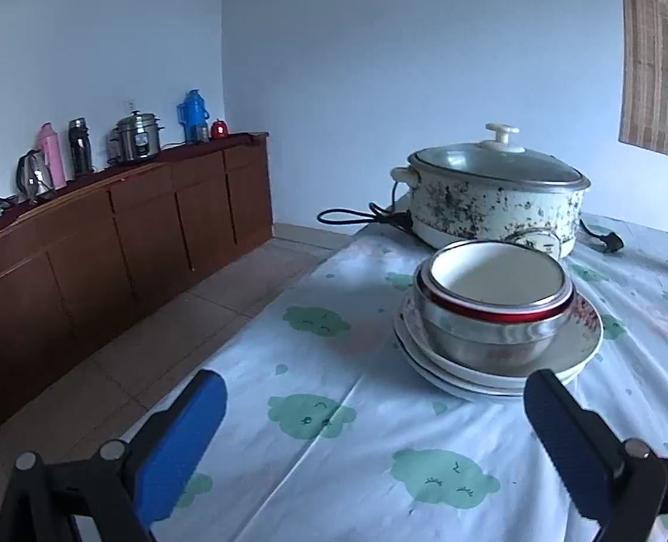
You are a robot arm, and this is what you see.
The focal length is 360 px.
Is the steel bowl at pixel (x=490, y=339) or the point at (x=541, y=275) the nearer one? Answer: steel bowl at pixel (x=490, y=339)
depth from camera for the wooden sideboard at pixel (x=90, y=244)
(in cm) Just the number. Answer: 143.1
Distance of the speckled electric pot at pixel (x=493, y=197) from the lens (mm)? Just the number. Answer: 396
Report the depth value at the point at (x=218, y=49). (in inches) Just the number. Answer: 87.3
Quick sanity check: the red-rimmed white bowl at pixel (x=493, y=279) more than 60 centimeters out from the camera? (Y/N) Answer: N.
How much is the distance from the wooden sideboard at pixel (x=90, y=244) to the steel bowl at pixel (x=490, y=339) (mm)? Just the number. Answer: 1768
